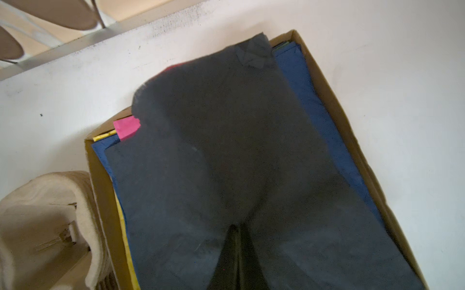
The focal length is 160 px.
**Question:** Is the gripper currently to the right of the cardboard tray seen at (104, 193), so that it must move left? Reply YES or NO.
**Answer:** YES

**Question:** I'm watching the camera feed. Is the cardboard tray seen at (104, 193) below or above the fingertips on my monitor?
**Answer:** above

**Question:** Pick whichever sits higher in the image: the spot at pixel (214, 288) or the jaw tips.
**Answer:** the jaw tips

